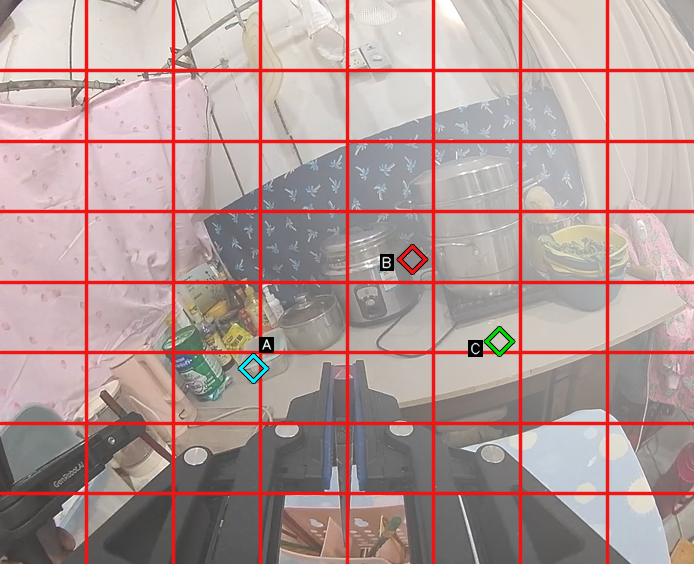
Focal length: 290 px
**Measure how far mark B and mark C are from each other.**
Around 0.527 m.

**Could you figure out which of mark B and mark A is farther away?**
It's mark B.

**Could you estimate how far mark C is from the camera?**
0.570 m from the camera.

